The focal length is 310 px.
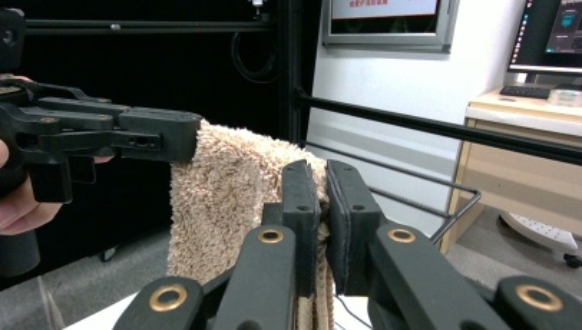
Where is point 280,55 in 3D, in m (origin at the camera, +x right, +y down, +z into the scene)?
(-0.049, -0.495, 1.408)

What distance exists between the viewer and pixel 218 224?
7.02 inches

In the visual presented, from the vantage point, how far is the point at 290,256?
64 millimetres

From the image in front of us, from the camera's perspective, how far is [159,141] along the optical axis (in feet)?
0.53

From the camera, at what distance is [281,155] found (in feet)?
0.47

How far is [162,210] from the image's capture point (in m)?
1.54

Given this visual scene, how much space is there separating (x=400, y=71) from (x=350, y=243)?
1413 mm

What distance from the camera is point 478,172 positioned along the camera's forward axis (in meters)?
1.28

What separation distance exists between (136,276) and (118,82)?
846mm

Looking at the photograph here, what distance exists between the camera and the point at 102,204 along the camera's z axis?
4.386 ft

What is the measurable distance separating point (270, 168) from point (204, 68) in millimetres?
1304

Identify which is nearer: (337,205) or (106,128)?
(337,205)

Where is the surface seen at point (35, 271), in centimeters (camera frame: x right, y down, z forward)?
(-104.3, 43.6, 125.2)

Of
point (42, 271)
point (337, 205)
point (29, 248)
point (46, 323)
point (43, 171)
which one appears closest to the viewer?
point (337, 205)

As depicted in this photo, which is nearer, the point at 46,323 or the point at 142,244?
the point at 46,323

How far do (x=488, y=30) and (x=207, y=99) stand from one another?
1154mm

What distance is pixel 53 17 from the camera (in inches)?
36.66

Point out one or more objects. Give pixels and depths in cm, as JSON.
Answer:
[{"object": "towel", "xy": [230, 203], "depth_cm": 17.2}]
